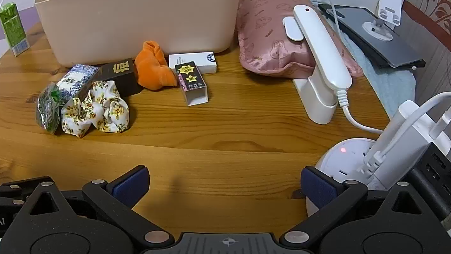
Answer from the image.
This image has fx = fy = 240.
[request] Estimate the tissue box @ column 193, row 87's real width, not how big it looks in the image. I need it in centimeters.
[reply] 2.5 cm or so.
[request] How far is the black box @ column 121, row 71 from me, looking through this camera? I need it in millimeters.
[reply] Estimated at 239 mm.
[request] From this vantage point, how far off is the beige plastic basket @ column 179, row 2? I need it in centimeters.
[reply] I'd say 24.4 cm.
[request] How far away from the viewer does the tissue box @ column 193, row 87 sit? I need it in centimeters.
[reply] Depth: 23.8 cm.
